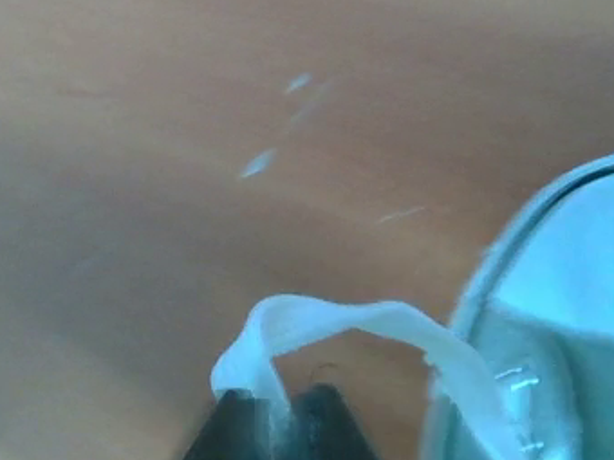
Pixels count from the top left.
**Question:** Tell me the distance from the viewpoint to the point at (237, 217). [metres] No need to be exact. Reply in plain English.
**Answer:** Looks like 0.29m.

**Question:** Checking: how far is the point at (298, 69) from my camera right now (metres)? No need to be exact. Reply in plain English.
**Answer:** It's about 0.30m away.

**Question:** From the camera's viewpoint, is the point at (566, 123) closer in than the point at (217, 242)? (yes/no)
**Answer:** Yes

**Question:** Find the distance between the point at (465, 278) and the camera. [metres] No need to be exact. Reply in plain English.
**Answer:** Around 0.25m.

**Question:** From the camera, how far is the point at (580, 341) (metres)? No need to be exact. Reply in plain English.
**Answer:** Maybe 0.19m.

